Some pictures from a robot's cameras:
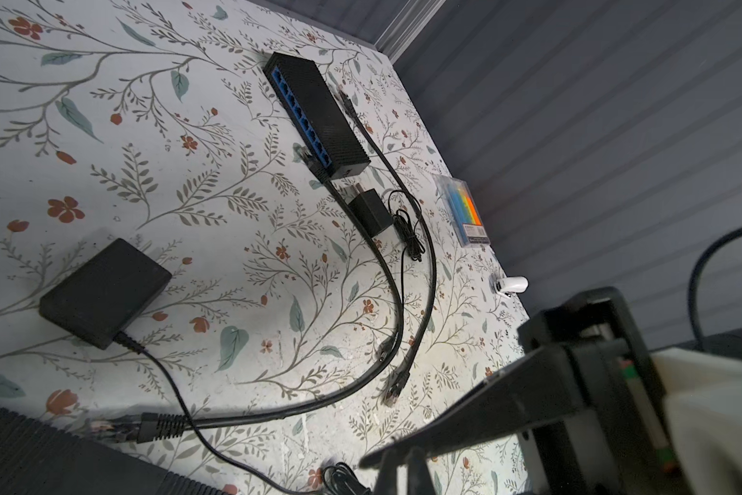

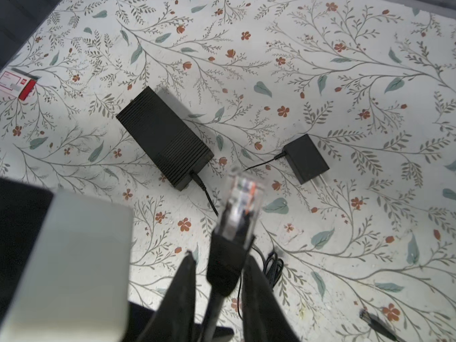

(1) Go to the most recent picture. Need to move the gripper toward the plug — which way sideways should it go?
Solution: right
